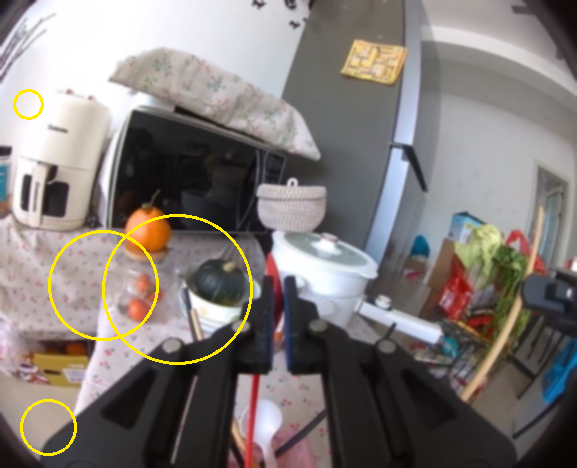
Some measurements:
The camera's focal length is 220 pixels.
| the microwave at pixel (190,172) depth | 0.439 meters |
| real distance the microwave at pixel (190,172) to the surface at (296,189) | 0.234 meters |
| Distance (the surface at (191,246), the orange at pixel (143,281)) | 0.241 meters |
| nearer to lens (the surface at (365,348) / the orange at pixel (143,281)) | The surface at (365,348) |
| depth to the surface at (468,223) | 0.935 meters |
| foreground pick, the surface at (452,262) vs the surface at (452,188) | The surface at (452,262) |
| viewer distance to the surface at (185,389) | 0.054 meters |
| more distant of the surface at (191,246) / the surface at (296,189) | The surface at (191,246) |
